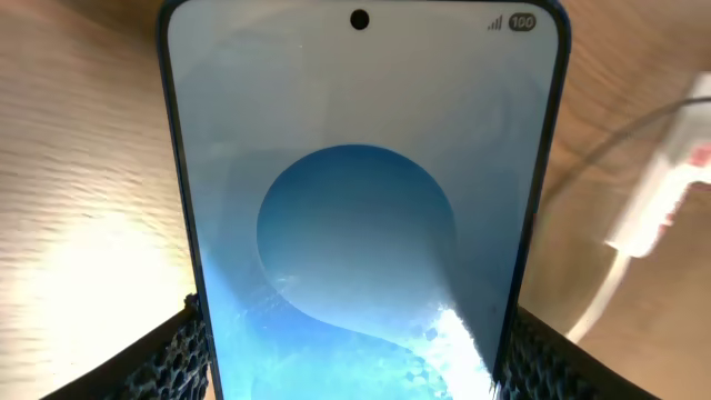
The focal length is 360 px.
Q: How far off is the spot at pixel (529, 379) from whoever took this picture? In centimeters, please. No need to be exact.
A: 8 cm
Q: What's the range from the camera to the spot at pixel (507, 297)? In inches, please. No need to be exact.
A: 3 in
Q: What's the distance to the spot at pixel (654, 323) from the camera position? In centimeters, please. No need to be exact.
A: 59 cm
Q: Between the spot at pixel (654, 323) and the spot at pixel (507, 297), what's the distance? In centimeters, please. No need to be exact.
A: 70 cm
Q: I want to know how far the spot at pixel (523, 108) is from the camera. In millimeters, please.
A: 71 mm
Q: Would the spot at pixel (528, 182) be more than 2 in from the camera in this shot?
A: yep
